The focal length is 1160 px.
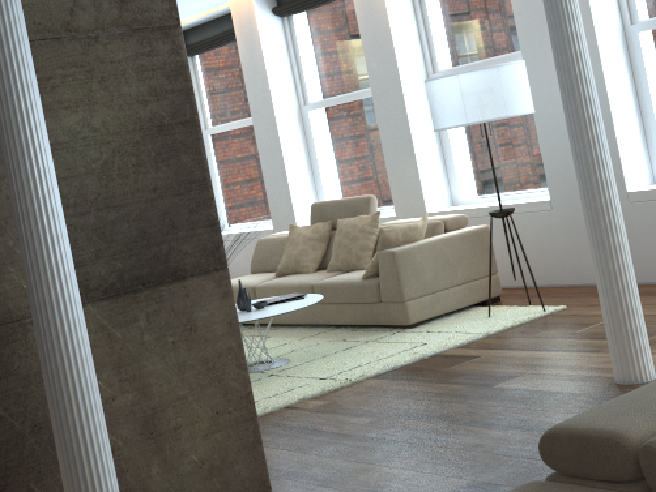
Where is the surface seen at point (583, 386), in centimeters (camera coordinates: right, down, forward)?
(125, 69, 593)

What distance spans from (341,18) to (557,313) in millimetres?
4160

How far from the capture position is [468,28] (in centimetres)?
981

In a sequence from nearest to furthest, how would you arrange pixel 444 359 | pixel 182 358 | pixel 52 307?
pixel 52 307
pixel 182 358
pixel 444 359

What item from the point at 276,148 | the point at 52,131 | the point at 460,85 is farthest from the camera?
the point at 276,148

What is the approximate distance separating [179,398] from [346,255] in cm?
488

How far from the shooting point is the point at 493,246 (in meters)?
8.95

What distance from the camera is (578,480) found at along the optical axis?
2.65 meters

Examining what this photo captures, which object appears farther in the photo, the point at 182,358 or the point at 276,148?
the point at 276,148

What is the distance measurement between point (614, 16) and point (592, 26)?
0.26 m

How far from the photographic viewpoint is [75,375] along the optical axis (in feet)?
12.9

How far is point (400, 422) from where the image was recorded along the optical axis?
19.2 feet

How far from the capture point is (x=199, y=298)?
4612 mm

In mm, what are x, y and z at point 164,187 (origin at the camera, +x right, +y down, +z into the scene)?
(-646, -230, 4534)

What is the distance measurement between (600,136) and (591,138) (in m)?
0.05

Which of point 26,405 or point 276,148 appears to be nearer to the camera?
point 26,405

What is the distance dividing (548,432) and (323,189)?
900 centimetres

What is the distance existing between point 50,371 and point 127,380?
1.67 feet

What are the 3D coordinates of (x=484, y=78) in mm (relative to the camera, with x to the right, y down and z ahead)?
(1039, -1121, 7825)

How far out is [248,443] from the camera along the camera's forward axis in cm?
472

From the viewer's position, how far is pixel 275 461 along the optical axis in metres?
5.54

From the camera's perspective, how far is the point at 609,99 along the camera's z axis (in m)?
8.47

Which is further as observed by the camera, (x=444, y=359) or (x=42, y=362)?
(x=444, y=359)
